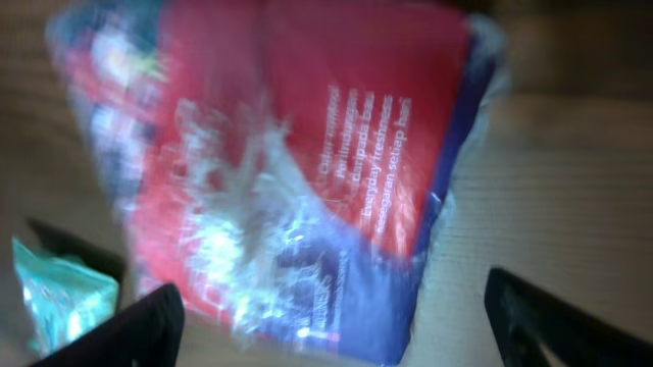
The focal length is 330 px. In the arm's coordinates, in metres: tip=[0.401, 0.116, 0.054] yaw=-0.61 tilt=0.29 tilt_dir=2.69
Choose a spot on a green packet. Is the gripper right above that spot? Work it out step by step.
Green packet: at (68, 292)
Spot straight below the gripper: (365, 194)
Offset right in the image ≈ -0.203 m
Offset up in the image ≈ -0.102 m
Image right, in the arm's axes = (cos(yaw), sin(yaw)) = (cos(-0.61), sin(-0.61)) = (0.820, -0.573)
Image up, in the arm's axes = (-sin(yaw), cos(yaw)) = (0.573, 0.820)
Move = offset right * image right + offset up * image up = -0.203 * (0.820, -0.573) + (-0.102) * (0.573, 0.820) = (-0.225, 0.033) m
Target = tip + move = (0.401, 0.116) + (-0.225, 0.033) = (0.176, 0.149) m
Length of the move = sqrt((-0.225)^2 + 0.033^2) = 0.227 m
Lined up (within 0.02 m)? 0.227 >= 0.02, so no
